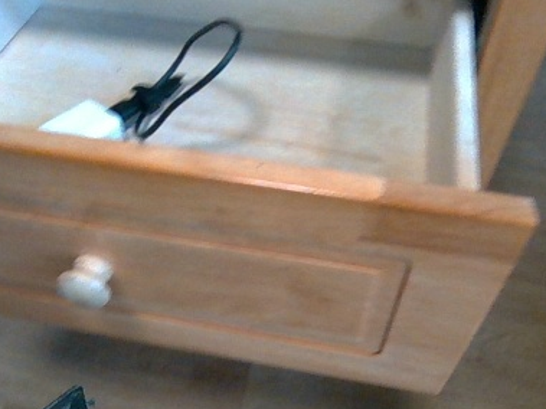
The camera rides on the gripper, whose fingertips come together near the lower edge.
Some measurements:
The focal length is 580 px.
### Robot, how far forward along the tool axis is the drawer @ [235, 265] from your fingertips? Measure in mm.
147 millimeters

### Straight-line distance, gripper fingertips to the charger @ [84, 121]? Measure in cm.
32.7 centimeters

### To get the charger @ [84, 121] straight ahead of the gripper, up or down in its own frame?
Down

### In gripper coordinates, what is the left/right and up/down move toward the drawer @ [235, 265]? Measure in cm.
Left: 2.1 centimeters / down: 5.6 centimeters

